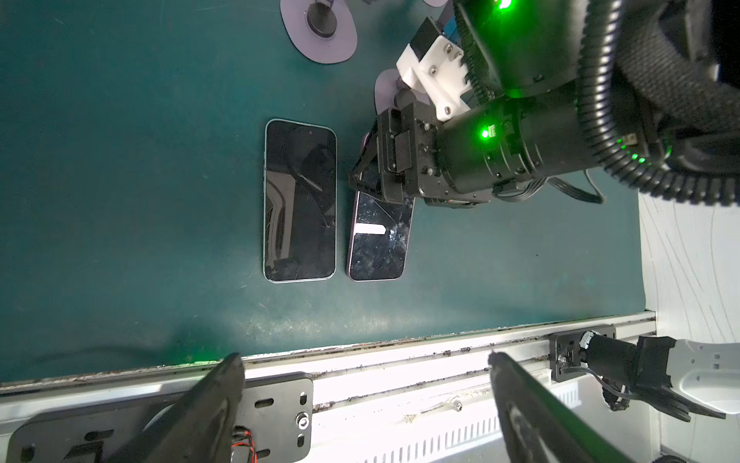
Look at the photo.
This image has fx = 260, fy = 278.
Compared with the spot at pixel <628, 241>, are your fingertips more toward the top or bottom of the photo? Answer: Bottom
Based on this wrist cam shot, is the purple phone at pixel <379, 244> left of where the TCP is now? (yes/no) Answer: No
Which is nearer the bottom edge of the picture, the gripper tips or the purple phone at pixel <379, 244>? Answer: The gripper tips
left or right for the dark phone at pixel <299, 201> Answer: Left
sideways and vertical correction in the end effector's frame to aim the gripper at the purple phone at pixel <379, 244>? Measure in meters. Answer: Right: 0.020m / down: 0.067m
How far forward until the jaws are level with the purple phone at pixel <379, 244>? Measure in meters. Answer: 0.193m
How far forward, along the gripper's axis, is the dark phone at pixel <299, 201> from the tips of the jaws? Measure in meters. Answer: 0.179m
